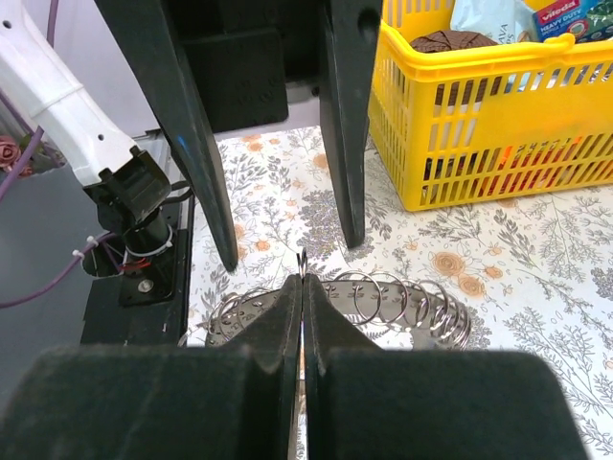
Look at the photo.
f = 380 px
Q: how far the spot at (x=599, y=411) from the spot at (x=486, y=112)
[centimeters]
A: 32.1 centimeters
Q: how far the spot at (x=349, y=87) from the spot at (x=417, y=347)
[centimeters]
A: 35.8 centimeters
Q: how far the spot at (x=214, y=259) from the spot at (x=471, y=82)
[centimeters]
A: 37.8 centimeters
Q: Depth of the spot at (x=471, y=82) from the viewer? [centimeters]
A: 38.5 centimeters
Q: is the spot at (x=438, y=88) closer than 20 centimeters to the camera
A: nope
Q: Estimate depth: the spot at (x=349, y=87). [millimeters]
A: 132 millimeters
